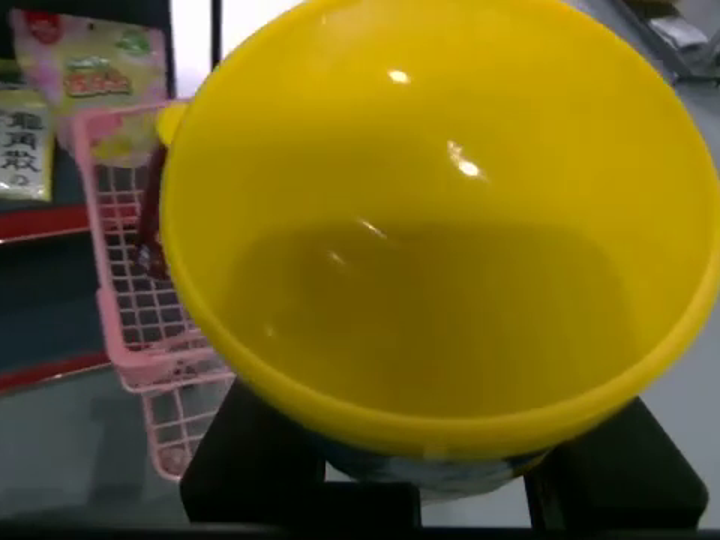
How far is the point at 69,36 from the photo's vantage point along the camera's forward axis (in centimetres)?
60.4

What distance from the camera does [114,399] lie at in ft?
3.269

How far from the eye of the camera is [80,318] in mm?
952

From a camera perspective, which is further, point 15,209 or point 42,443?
point 42,443

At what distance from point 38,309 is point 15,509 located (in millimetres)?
362

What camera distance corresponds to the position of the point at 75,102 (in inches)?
25.30

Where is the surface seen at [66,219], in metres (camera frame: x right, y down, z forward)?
(-0.404, -0.070, 0.689)

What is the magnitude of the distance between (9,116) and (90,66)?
0.173m

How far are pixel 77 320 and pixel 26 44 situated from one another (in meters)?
0.528

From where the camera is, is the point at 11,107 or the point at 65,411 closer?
the point at 11,107

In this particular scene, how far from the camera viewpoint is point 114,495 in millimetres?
939

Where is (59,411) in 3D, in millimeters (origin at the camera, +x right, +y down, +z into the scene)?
(-580, 275, 963)

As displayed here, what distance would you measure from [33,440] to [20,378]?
12.1 centimetres

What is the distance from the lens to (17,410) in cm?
94.8

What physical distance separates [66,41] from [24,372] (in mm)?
623

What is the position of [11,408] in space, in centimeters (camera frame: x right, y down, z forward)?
(-66.2, 26.4, 94.7)

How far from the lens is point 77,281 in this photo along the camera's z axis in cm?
97.9

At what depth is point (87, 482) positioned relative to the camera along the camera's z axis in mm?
937

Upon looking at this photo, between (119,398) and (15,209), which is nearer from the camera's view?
(15,209)

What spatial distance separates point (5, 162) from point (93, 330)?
1.286 feet

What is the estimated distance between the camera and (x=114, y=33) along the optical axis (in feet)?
2.013
